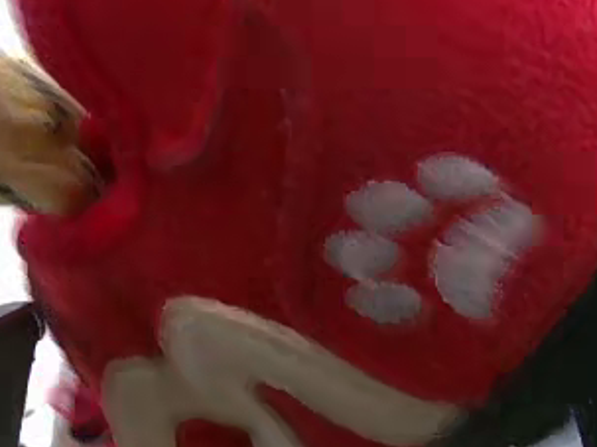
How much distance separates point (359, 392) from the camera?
0.081 meters

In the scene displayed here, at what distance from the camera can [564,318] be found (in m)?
0.076

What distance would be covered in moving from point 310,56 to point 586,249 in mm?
30

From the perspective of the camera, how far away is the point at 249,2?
0.070 metres

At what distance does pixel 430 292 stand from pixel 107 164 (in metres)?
0.038

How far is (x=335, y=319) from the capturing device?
0.253 feet

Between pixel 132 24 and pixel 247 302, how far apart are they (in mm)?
29

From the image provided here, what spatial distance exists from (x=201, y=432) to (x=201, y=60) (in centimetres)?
4.6

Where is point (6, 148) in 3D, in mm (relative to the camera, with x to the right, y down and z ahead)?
(-31, -8, 81)

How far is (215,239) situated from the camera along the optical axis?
7.9cm

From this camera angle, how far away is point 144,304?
8.4cm

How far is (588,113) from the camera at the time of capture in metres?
0.067

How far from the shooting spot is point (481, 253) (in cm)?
7.4

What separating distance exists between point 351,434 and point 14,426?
40 mm

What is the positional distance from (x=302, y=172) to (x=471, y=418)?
3.3 cm

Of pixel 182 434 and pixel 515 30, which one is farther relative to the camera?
pixel 182 434

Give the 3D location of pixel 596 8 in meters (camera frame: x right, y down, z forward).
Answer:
(0.025, -0.018, 0.068)

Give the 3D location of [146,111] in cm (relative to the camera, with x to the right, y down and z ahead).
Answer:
(-1.5, -1.1, 7.6)

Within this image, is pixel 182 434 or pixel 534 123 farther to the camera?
pixel 182 434

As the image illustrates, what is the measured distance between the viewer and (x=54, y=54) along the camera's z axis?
0.244 feet
